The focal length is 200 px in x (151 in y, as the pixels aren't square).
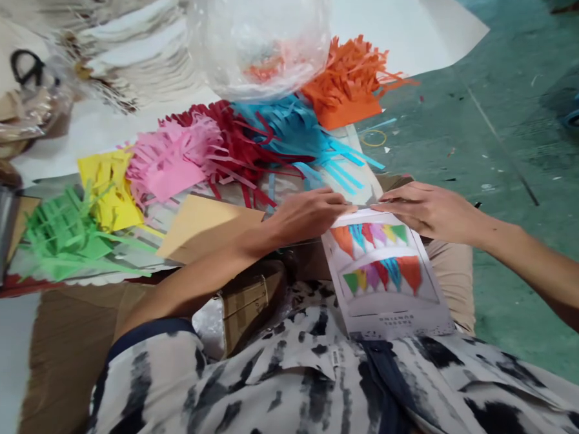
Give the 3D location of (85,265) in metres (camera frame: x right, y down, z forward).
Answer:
(-0.406, 0.129, 0.426)

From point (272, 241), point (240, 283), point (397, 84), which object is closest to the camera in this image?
point (272, 241)

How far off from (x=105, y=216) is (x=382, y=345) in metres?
0.590

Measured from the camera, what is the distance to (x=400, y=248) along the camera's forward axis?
0.983 ft

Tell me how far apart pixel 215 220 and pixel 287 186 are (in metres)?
0.166

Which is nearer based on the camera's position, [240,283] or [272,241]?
[272,241]

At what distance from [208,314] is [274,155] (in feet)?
2.734

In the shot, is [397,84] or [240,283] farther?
[240,283]

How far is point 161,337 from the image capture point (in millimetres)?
225

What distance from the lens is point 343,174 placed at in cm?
37.1

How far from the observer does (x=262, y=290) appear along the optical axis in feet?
2.202

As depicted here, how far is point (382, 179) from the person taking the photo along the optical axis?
2.776 ft

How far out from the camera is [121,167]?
443mm

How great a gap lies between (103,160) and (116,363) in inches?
19.92

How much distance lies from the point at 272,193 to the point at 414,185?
0.241m

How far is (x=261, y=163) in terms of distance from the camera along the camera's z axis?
39.1 cm

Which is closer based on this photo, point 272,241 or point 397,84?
point 272,241

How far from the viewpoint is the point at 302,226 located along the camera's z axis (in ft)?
0.899

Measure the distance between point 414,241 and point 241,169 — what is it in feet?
1.129

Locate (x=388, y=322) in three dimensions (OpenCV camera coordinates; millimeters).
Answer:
(146, 205, 288)

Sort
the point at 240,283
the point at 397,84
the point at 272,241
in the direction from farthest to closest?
the point at 240,283
the point at 397,84
the point at 272,241

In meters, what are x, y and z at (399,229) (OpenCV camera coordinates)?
(0.174, 0.025, 0.310)

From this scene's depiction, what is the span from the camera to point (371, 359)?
0.228 meters
